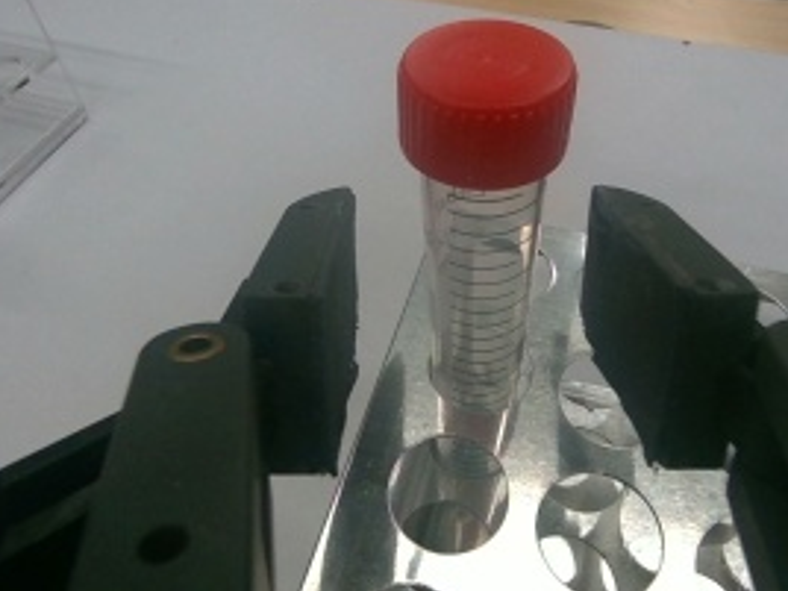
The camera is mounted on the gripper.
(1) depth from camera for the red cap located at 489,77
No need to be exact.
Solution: 7 cm
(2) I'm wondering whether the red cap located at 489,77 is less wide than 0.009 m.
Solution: no
